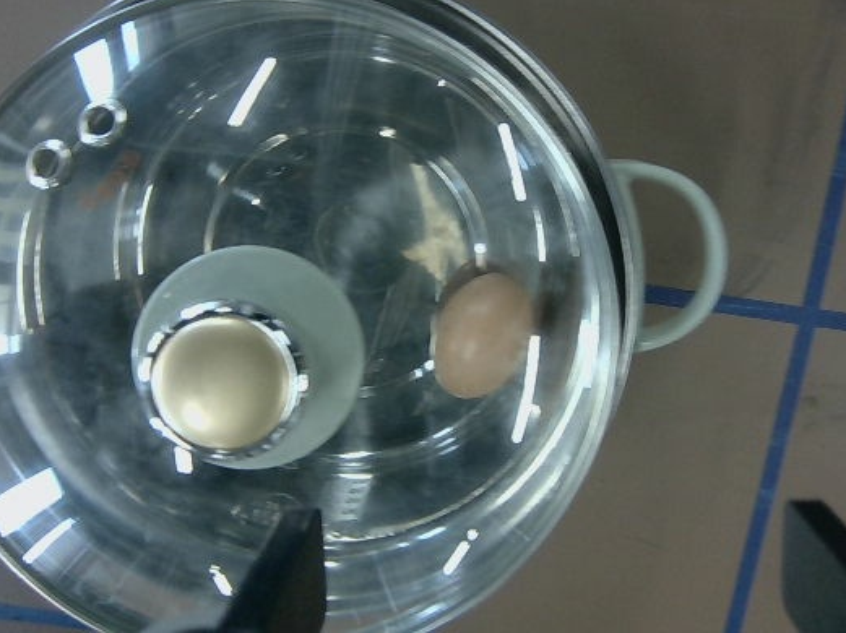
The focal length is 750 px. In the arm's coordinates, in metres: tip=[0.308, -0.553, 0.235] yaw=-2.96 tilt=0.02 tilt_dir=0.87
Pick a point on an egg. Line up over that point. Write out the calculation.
Egg: pixel (484, 323)
Spot straight below the gripper: (526, 345)
Gap right in the picture ≈ -0.018 m
Gap up in the picture ≈ 0.009 m
Picture right, in the arm's axes = (cos(yaw), sin(yaw)) = (cos(-2.96), sin(-2.96)) = (-0.984, -0.181)
Picture up, in the arm's axes = (-sin(yaw), cos(yaw)) = (0.181, -0.984)
Move = gap right × picture right + gap up × picture up = -0.018 × (-0.984, -0.181) + 0.009 × (0.181, -0.984) = (0.019, -0.006) m
Goal = tip + move = (0.308, -0.553) + (0.019, -0.006) = (0.327, -0.559) m
Distance to move = √(0.019² + (-0.006)²) = 0.01992 m
Already lined up (within 0.02 m)? 0.01992 < 0.02, so yes
